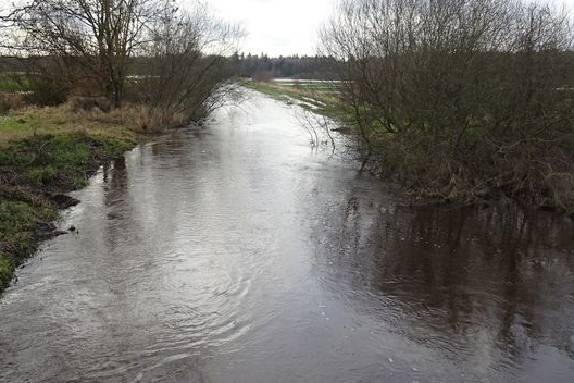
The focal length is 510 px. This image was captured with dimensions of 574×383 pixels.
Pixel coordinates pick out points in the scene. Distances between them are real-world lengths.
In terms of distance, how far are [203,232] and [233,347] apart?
4448 millimetres

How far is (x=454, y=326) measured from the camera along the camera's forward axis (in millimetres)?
6983

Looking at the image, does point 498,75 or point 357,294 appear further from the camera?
point 498,75

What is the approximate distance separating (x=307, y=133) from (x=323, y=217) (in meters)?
16.9

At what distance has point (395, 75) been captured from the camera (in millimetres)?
16852

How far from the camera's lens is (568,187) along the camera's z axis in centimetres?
1334

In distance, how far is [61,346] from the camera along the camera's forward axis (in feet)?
19.8

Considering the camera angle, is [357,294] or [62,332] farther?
[357,294]

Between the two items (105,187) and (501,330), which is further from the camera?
(105,187)

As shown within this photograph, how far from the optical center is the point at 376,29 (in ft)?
59.7

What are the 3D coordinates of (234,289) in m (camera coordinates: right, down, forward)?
(-0.81, 1.50, 7.83)

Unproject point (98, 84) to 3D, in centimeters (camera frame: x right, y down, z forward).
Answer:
(-1059, -603, 2837)

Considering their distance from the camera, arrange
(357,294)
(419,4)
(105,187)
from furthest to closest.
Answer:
(419,4) > (105,187) > (357,294)

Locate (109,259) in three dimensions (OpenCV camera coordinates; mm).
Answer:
(-3017, 1148, 8691)

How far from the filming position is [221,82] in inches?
1283

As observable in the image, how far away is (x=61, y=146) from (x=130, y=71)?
1194 centimetres

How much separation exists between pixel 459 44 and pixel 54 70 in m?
21.6

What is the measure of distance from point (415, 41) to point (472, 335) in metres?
12.7

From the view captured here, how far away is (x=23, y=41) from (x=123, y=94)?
13918 mm

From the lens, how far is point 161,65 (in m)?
27.9

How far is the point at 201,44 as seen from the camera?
1141 inches

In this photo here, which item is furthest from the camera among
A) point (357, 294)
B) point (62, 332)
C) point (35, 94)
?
point (35, 94)

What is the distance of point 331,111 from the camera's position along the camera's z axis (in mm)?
21341
